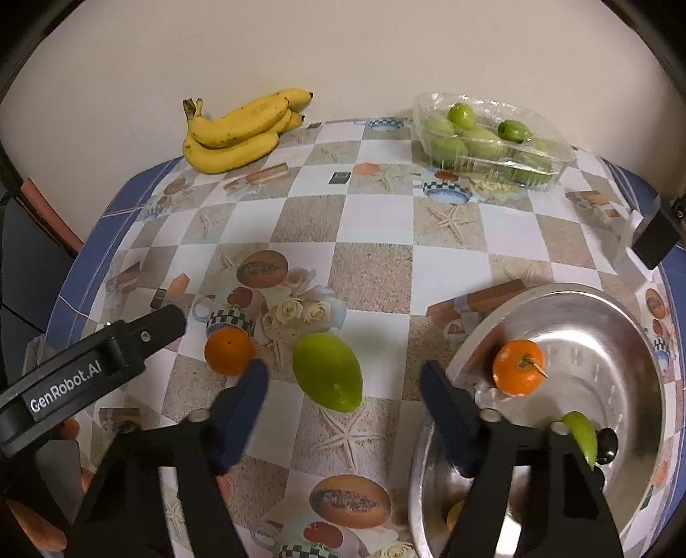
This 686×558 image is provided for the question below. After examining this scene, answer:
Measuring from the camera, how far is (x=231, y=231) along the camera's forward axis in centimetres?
26.7

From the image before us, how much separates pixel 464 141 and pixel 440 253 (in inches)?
5.16

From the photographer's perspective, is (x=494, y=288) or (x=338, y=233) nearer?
(x=494, y=288)

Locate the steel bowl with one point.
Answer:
(617, 317)

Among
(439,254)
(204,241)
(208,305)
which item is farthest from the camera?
(204,241)

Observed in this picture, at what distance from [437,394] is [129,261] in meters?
0.417

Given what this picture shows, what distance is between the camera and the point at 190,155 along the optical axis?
1.062 feet

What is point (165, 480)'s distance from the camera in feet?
0.491

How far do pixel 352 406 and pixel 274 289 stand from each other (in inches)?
4.70

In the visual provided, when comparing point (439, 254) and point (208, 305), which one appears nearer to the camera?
point (439, 254)

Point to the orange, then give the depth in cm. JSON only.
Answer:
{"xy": [229, 352], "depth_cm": 17.1}

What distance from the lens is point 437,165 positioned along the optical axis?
26.2 cm

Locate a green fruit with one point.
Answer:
[582, 433]

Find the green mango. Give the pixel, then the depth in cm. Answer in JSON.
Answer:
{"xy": [328, 373], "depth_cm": 14.6}

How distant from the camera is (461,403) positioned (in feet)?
0.255

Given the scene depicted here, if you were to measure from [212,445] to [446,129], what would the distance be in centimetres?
31.2

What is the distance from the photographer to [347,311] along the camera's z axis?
19.8 cm

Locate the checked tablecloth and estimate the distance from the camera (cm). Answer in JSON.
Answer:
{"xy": [377, 266], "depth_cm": 21.1}

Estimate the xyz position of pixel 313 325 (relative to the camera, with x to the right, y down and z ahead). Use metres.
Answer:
(-0.022, 0.023, 0.198)

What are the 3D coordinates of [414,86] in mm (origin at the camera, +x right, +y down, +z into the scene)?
(106, -304, 284)

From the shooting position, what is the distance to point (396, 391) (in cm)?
16.5

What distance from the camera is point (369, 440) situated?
0.502 feet
